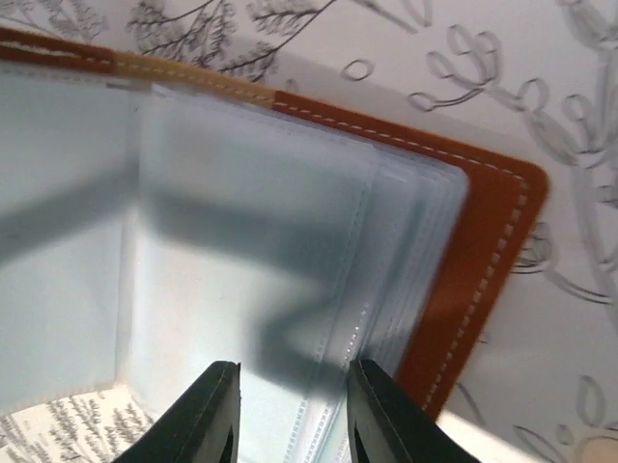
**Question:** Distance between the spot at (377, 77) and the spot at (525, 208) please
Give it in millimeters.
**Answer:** ~40 millimeters

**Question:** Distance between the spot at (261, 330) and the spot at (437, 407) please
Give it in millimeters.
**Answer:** ~44 millimeters

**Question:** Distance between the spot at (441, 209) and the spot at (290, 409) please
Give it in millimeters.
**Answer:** ~62 millimeters

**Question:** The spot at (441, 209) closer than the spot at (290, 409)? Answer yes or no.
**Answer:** Yes

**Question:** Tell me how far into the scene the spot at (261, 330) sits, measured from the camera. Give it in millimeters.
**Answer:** ~100 millimeters

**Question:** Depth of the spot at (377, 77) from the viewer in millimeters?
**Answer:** ~89 millimeters

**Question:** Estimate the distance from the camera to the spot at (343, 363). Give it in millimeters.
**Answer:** ~96 millimeters

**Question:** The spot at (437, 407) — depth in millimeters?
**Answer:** ~95 millimeters

